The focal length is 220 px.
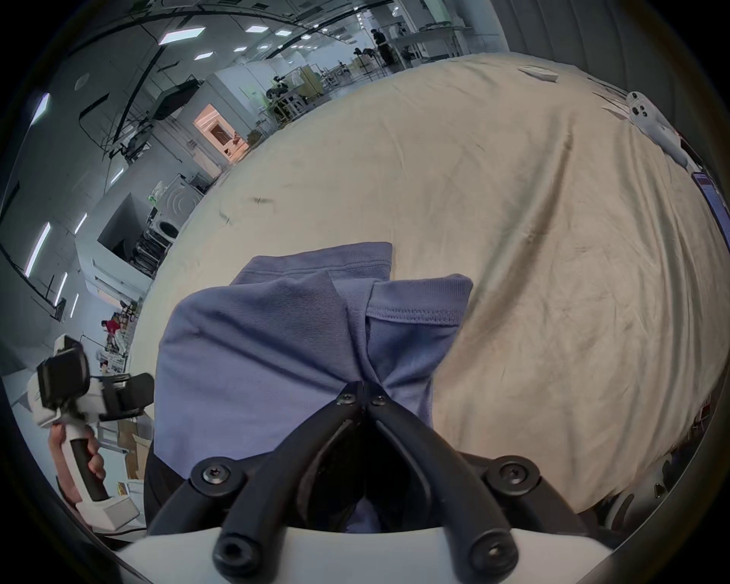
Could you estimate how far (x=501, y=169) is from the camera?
0.13 meters

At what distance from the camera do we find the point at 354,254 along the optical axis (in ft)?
0.51

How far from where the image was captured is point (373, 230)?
158 millimetres

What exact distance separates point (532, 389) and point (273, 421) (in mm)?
147

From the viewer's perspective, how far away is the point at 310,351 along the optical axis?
12.3cm

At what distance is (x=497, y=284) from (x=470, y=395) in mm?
57

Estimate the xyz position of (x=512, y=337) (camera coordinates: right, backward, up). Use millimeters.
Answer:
(71, -87, -22)

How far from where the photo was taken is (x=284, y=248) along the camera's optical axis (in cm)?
20.1

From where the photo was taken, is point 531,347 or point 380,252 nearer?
point 531,347

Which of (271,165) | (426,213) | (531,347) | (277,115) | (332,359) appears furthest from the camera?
(277,115)

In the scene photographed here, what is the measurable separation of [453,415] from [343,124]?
0.47 metres

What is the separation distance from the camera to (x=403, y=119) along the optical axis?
24.2 cm

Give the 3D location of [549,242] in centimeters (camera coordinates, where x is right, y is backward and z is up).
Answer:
(10.7, -9.3, 2.9)

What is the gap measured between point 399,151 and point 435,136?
0.04 m

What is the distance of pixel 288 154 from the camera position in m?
0.39

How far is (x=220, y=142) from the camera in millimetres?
5088

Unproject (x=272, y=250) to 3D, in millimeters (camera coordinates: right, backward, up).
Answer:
(-97, -211, 44)

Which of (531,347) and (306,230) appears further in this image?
(306,230)

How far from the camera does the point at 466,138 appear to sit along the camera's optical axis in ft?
0.54

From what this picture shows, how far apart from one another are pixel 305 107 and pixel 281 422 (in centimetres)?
675.1

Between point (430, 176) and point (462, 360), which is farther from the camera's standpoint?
point (430, 176)

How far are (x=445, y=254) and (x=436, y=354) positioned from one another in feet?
0.20

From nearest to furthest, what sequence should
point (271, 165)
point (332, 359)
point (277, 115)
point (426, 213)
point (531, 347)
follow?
1. point (531, 347)
2. point (332, 359)
3. point (426, 213)
4. point (271, 165)
5. point (277, 115)
